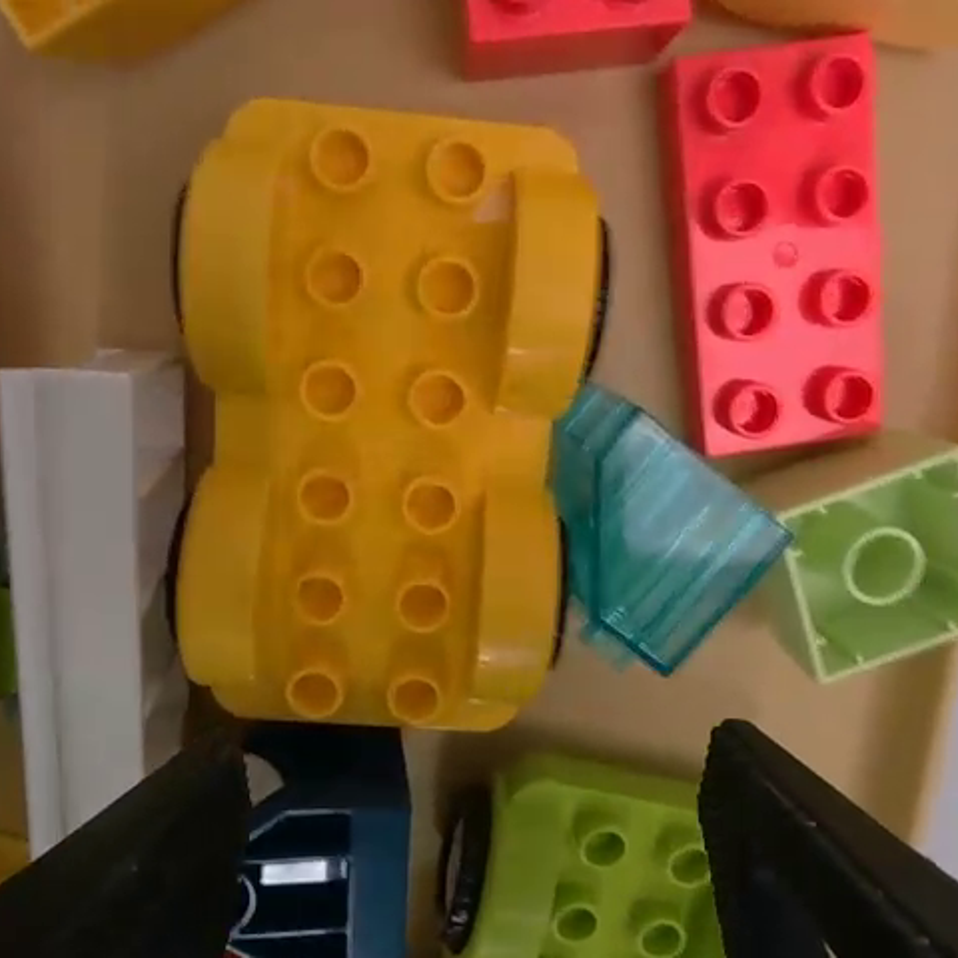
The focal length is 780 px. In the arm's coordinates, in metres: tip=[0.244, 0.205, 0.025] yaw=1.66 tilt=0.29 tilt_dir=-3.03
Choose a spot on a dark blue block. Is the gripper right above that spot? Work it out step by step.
Dark blue block: at (322, 841)
Spot straight below the gripper: (478, 680)
Offset right in the picture ≈ -0.025 m
Offset up in the picture ≈ -0.026 m
Picture right, in the arm's axes = (cos(yaw), sin(yaw)) = (cos(1.66), sin(1.66)) = (-0.089, 0.996)
Picture up, in the arm's axes = (-sin(yaw), cos(yaw)) = (-0.996, -0.089)
Move = offset right * picture right + offset up * picture up = -0.025 * (-0.089, 0.996) + (-0.026) * (-0.996, -0.089) = (0.028, -0.023) m
Goal = tip + move = (0.244, 0.205) + (0.028, -0.023) = (0.272, 0.182) m
Length of the move = sqrt(0.028^2 + (-0.023)^2) = 0.036 m
Lined up (within 0.02 m)? 0.036 >= 0.02, so no
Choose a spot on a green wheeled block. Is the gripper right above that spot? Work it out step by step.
Green wheeled block: at (607, 861)
Spot straight below the gripper: (478, 680)
Offset right in the picture ≈ 0.023 m
Offset up in the picture ≈ -0.039 m
Picture right, in the arm's axes = (cos(yaw), sin(yaw)) = (cos(1.66), sin(1.66)) = (-0.089, 0.996)
Picture up, in the arm's axes = (-sin(yaw), cos(yaw)) = (-0.996, -0.089)
Move = offset right * picture right + offset up * picture up = 0.023 * (-0.089, 0.996) + (-0.039) * (-0.996, -0.089) = (0.037, 0.026) m
Goal = tip + move = (0.244, 0.205) + (0.037, 0.026) = (0.281, 0.231) m
Length of the move = sqrt(0.037^2 + 0.026^2) = 0.045 m
Lined up (within 0.02 m)? 0.045 >= 0.02, so no
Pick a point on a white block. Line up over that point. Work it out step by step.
White block: at (100, 579)
Spot straight below the gripper: (478, 680)
Offset right in the picture ≈ -0.051 m
Offset up in the picture ≈ 0.021 m
Picture right, in the arm's axes = (cos(yaw), sin(yaw)) = (cos(1.66), sin(1.66)) = (-0.089, 0.996)
Picture up, in the arm's axes = (-sin(yaw), cos(yaw)) = (-0.996, -0.089)
Move = offset right * picture right + offset up * picture up = -0.051 * (-0.089, 0.996) + 0.021 * (-0.996, -0.089) = (-0.016, -0.053) m
Goal = tip + move = (0.244, 0.205) + (-0.016, -0.053) = (0.228, 0.152) m
Length of the move = sqrt((-0.016)^2 + (-0.053)^2) = 0.055 m
Lined up before moving (within 0.02 m)? 0.055 >= 0.02, so no
